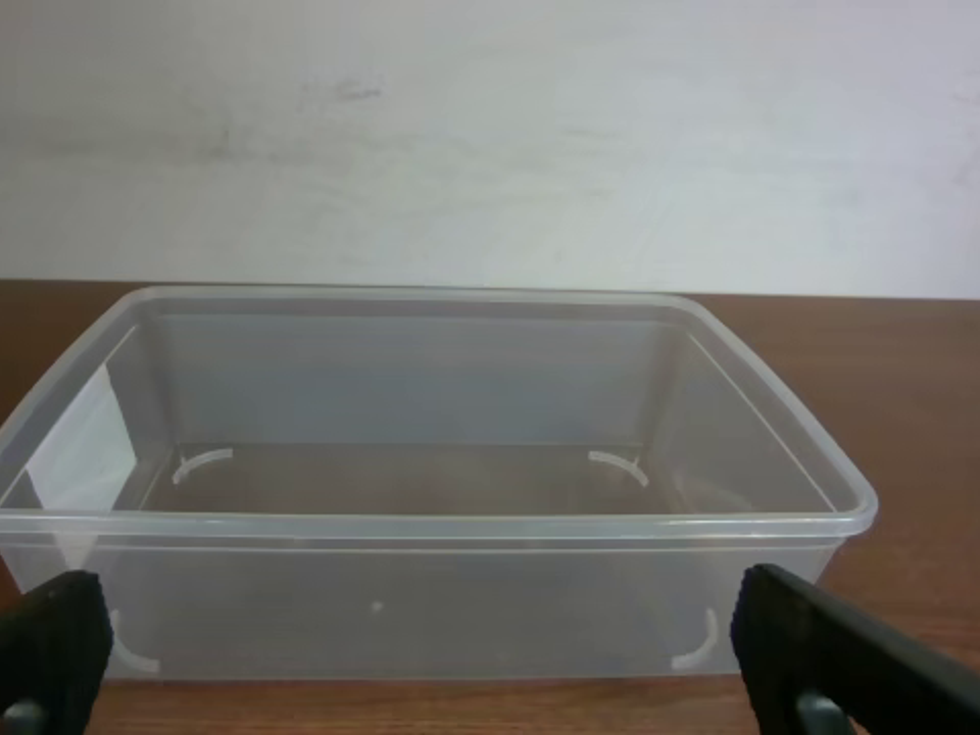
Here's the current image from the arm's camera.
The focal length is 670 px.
- State the lateral offset of the container @ (x=380, y=482) with respect to the gripper tips. (Unit: m) Reply in plain English.
- The arm's lateral step to align the jaws with the container @ (x=380, y=482) is 0.027 m to the left.
- how far forward must the claw go to be level with the container @ (x=380, y=482)
(Unit: m) Reply in plain English.
- Depth-wise, along the approach, the container @ (x=380, y=482) lies in front of the fingers by 0.246 m.
